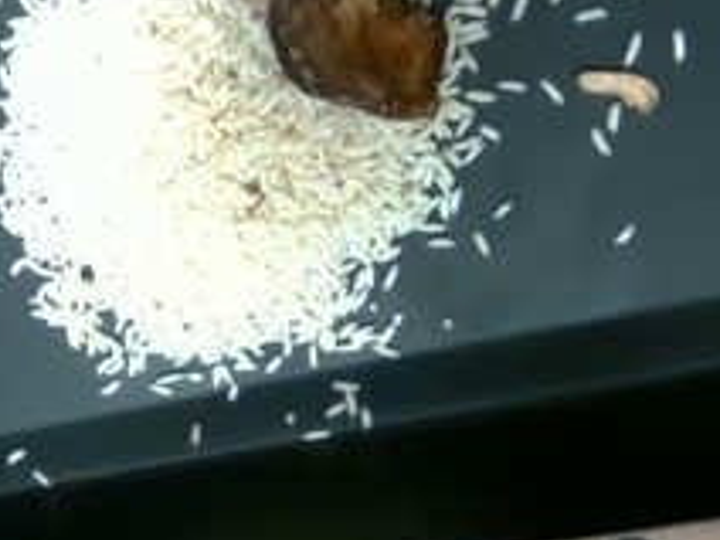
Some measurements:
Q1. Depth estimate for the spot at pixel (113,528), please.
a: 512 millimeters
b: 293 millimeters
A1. b

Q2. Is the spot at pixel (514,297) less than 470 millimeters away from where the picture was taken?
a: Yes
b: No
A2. a

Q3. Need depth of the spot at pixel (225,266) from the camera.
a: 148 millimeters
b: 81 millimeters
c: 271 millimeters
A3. c

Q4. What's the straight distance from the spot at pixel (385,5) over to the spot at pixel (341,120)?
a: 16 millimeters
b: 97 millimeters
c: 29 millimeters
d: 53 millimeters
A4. c

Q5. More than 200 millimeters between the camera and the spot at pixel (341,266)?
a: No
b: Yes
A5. b

